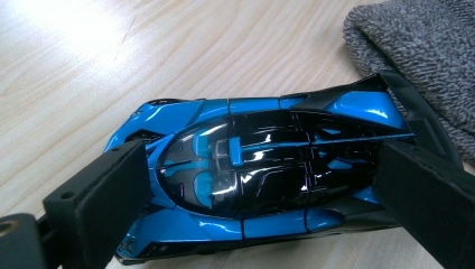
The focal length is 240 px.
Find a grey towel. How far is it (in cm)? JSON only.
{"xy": [409, 36], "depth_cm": 13.4}
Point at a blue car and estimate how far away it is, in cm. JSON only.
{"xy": [262, 163], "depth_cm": 8.7}
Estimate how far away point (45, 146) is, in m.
0.124
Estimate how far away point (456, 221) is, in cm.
5.9
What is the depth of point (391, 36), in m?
0.137
